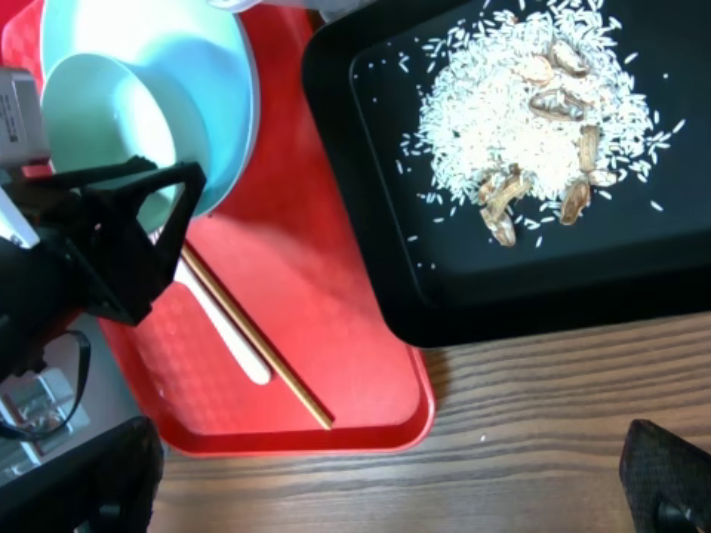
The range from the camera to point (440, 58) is 0.261 m.
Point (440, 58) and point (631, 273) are 0.159 m apart.
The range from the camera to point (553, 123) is 0.243 m.
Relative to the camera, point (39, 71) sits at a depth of 0.396 m.
